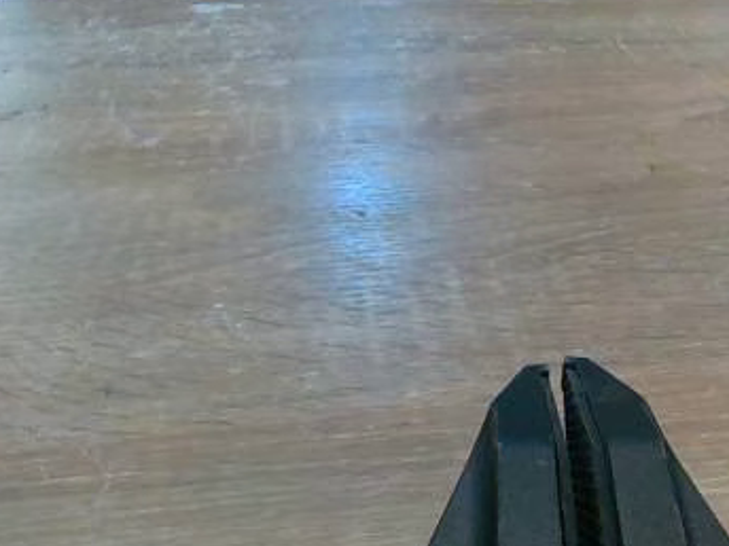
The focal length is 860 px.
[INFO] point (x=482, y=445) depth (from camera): 0.088 m.
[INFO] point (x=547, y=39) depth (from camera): 0.473 m.
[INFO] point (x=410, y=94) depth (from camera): 0.407 m.
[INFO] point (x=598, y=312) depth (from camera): 0.255 m.
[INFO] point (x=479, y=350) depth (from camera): 0.241 m.
